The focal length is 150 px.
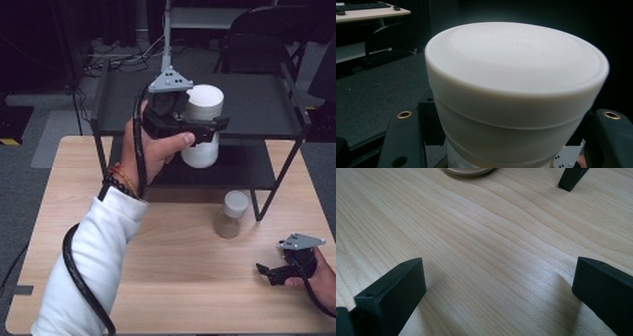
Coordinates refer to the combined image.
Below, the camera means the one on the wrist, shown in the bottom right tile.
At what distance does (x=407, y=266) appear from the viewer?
69 millimetres

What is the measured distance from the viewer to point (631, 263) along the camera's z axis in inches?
4.18

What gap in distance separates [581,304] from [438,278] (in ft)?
0.299

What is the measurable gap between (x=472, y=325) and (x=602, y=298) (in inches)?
2.58

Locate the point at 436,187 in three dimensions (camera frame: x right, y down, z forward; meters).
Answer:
(-0.044, -0.060, 0.140)

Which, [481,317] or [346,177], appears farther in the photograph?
[346,177]

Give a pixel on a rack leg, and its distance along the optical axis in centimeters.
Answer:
(572, 178), 12.6 centimeters

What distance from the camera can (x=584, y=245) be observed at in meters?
0.113

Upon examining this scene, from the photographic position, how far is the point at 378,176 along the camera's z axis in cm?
14.6

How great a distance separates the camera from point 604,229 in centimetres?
11.9

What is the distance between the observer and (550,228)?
0.391 ft

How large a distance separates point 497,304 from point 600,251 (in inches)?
3.36

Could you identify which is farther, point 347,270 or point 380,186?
point 380,186

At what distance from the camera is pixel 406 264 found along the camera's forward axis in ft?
0.235

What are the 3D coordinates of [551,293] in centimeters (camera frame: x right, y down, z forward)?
(4.3, 2.6, 9.6)

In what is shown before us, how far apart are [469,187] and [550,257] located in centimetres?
9.4

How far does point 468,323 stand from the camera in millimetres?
87
